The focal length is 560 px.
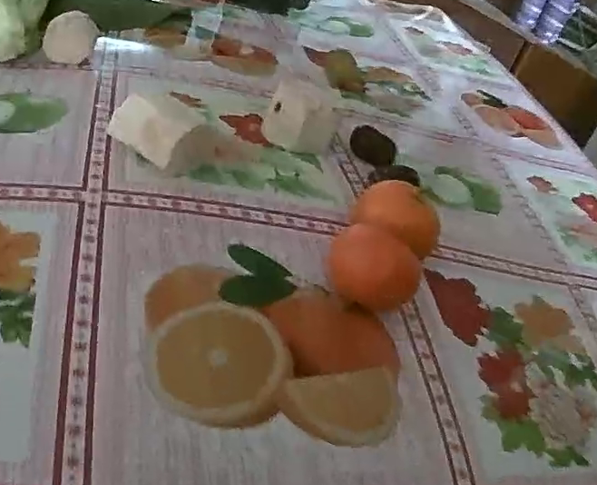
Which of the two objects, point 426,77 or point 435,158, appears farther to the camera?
point 426,77

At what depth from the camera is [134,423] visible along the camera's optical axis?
13.8cm

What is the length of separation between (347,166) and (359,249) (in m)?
0.101

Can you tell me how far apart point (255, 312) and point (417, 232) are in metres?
0.076

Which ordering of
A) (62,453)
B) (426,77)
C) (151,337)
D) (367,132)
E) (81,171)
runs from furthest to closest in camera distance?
(426,77) > (367,132) > (81,171) > (151,337) > (62,453)

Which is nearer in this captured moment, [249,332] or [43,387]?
[43,387]

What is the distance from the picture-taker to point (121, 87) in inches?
10.89

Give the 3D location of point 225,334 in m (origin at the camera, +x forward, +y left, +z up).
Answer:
(0.174, 0.023, -0.029)

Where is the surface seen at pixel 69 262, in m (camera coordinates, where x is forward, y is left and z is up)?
(0.174, 0.075, -0.005)

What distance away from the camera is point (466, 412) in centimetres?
18.8

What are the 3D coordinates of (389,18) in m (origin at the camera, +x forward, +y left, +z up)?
(0.551, -0.105, 0.237)

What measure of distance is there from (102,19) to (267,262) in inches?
9.35

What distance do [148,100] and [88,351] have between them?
0.375 ft

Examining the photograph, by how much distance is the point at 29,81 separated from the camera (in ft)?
0.856

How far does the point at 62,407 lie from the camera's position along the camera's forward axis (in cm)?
13.4

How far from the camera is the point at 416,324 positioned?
21.2 centimetres

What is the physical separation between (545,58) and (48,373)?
4.913 feet

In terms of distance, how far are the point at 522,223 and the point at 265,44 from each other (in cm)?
21.4

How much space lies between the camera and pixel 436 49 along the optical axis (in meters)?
0.516

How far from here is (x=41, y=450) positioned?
0.401ft

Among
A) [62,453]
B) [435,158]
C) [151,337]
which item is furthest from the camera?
[435,158]

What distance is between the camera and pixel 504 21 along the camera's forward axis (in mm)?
1314

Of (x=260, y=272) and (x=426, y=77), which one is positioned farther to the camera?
(x=426, y=77)
